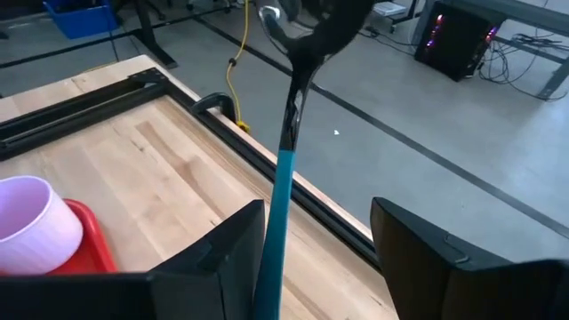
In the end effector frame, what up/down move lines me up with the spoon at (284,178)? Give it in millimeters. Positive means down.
-14
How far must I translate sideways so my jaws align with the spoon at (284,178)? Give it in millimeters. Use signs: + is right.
-12
